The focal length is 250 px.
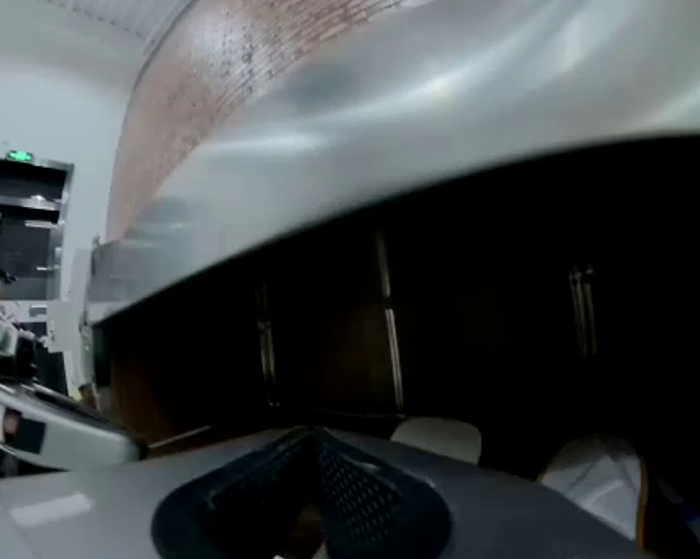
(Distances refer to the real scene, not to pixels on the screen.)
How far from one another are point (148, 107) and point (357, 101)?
10.319ft

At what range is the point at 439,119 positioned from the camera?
0.064 m

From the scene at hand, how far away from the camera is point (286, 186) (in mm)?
87

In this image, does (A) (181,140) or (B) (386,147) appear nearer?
(B) (386,147)

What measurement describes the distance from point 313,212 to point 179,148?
1722 mm

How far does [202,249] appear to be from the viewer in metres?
0.110

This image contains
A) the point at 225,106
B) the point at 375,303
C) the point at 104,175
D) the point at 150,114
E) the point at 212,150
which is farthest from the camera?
the point at 104,175

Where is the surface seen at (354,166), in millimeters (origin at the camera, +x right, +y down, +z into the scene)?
(2, -35, 76)

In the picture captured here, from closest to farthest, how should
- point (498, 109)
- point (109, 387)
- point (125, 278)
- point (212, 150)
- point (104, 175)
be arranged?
point (498, 109) → point (212, 150) → point (125, 278) → point (109, 387) → point (104, 175)

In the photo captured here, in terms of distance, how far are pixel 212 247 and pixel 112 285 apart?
0.695ft

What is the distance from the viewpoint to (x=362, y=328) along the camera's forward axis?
0.533m

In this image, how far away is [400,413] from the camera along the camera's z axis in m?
0.470

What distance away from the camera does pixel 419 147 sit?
67 millimetres

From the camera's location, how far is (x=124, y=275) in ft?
0.578

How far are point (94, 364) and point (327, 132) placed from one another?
0.484 metres

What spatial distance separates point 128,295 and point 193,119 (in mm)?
1601

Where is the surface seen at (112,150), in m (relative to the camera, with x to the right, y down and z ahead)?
(-3.208, -1.935, 2.376)

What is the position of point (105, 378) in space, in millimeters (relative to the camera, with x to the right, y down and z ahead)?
(-407, 160, 278)

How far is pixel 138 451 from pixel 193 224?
14.0cm

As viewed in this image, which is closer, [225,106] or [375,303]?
[375,303]

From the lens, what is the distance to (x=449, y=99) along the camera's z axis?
6.3cm

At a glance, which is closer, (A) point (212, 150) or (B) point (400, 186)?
(B) point (400, 186)

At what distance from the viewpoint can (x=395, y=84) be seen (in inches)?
2.76
